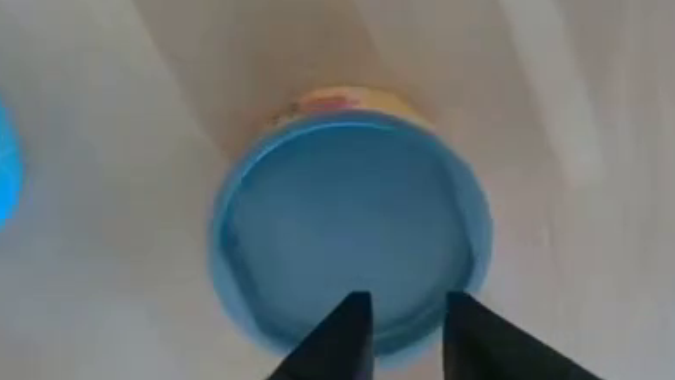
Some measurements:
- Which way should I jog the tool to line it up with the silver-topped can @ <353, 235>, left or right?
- left
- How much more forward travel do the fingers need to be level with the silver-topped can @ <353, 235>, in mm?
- 38 millimeters
